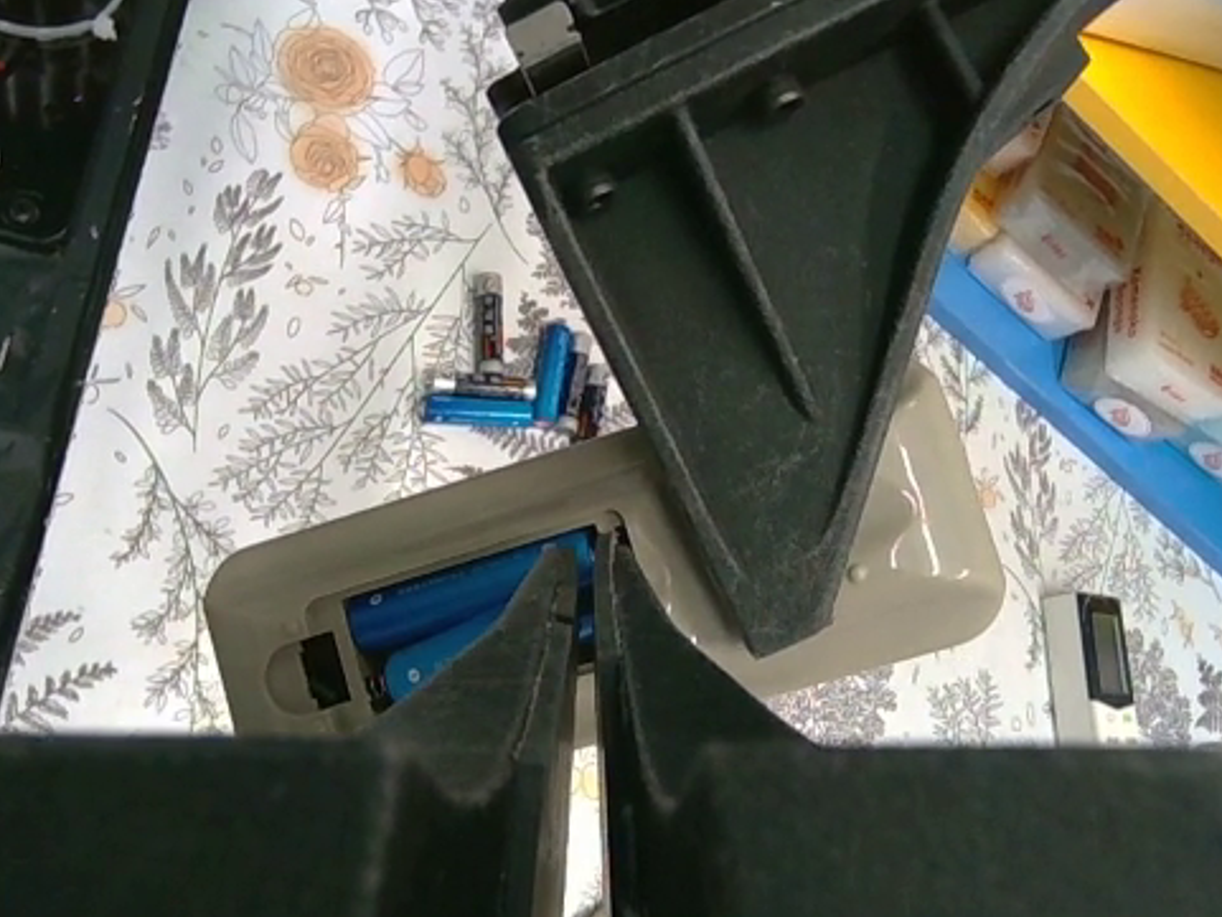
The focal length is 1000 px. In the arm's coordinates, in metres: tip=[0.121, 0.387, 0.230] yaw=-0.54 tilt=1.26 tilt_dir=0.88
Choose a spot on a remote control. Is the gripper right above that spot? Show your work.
Remote control: pixel (938, 555)
Going straight down, the gripper lands at: (558, 578)
Gap right in the picture ≈ 0.050 m
Gap up in the picture ≈ 0.002 m
Picture right, in the arm's axes = (cos(yaw), sin(yaw)) = (cos(-0.54), sin(-0.54)) = (0.858, -0.514)
Picture up, in the arm's axes = (-sin(yaw), cos(yaw)) = (0.514, 0.858)
Move = gap right * picture right + gap up * picture up = 0.050 * (0.858, -0.514) + 0.002 * (0.514, 0.858) = (0.044, -0.024) m
Target = tip + move = (0.121, 0.387) + (0.044, -0.024) = (0.165, 0.363) m
Length of the move = sqrt(0.044^2 + (-0.024)^2) = 0.050 m
Lined up (within 0.02 m)? 0.050 >= 0.02, so no
